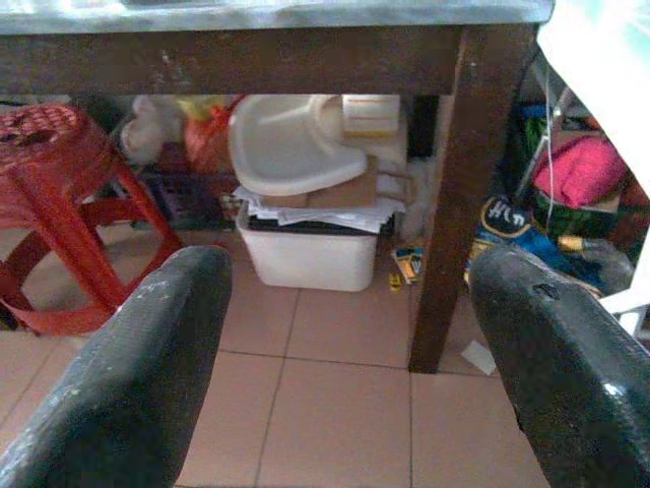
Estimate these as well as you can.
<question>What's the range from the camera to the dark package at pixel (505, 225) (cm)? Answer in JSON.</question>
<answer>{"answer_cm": 86.1}</answer>
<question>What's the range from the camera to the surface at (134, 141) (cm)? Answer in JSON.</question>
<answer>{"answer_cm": 104.6}</answer>
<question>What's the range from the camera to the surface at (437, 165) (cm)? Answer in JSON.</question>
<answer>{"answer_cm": 53.2}</answer>
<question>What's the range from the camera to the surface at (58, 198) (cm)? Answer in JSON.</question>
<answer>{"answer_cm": 73.6}</answer>
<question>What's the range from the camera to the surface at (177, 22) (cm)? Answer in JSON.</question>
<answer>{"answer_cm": 39.3}</answer>
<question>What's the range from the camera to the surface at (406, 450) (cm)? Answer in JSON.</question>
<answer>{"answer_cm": 77.8}</answer>
